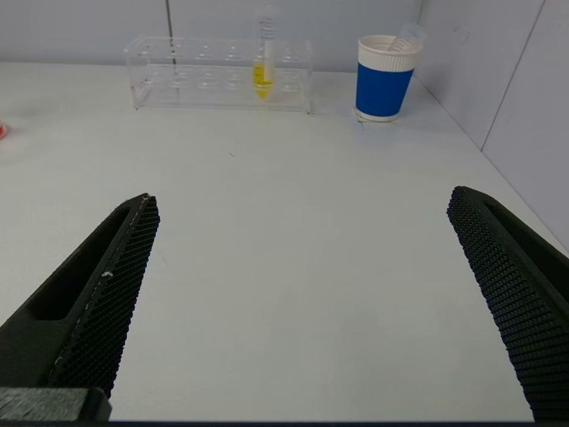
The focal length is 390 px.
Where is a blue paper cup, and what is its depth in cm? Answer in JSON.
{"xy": [385, 66], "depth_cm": 45.3}
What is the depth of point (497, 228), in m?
0.10
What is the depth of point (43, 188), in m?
0.36
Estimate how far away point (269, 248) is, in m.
0.31
